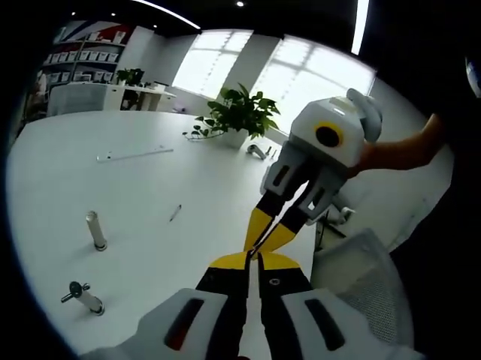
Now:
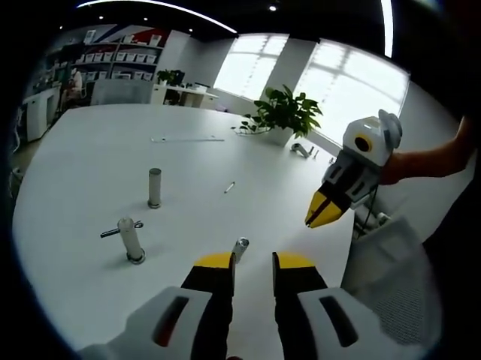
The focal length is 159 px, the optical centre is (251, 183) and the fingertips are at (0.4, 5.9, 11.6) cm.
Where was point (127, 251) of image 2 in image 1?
[87, 306]
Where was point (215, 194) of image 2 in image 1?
[161, 223]
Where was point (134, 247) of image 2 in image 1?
[91, 303]
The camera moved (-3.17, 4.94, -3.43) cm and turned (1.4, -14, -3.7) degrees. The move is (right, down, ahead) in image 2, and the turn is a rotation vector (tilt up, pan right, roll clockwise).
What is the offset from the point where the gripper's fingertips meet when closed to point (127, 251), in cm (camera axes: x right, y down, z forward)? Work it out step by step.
In image 1: (87, 306)
Lens distortion: too large to triangulate
Estimated depth ≈ 12.8 cm
Right of the camera ≈ -14.2 cm
Down from the camera ≈ 7.9 cm
Offset = (right, down, depth) - fingertips = (-14.2, 7.9, 12.8) - (0.4, 5.9, 11.6) = (-14.6, 2.0, 1.2) cm
Between the fingers? no
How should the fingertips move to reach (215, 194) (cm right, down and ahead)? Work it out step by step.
In image 1: (161, 223)
Lens distortion: too large to triangulate
Estimated depth ≈ 31.9 cm
Right of the camera ≈ -7.3 cm
Down from the camera ≈ 2.4 cm
Offset = (right, down, depth) - fingertips = (-7.3, 2.4, 31.9) - (0.4, 5.9, 11.6) = (-7.7, -3.5, 20.3) cm
Between the fingers? no
